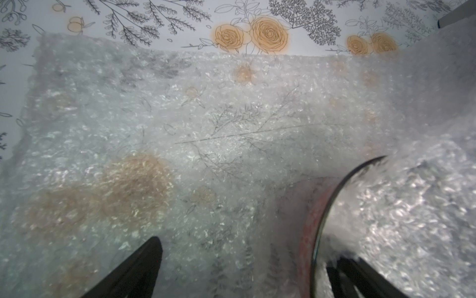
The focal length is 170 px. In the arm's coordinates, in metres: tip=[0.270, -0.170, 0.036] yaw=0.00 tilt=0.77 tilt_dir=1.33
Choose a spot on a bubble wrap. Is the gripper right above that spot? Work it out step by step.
Bubble wrap: pixel (191, 148)
Spot straight below the gripper: (233, 235)
Error right in the image ≈ -0.032 m
Error up in the image ≈ 0.057 m
Image right, in the arm's axes = (cos(yaw), sin(yaw)) = (cos(0.00), sin(0.00)) = (1.000, 0.000)
Image up, in the arm's axes = (-sin(yaw), cos(yaw)) = (0.000, 1.000)
Move = error right · image right + error up · image up = -0.032 · (1.000, 0.000) + 0.057 · (0.000, 1.000) = (-0.032, 0.057) m
Goal = tip + move = (0.270, -0.170) + (-0.032, 0.057) = (0.238, -0.113) m
Length of the move = √((-0.032)² + 0.057²) = 0.065 m
Lined up (within 0.02 m)? 0.065 ≥ 0.02, so no
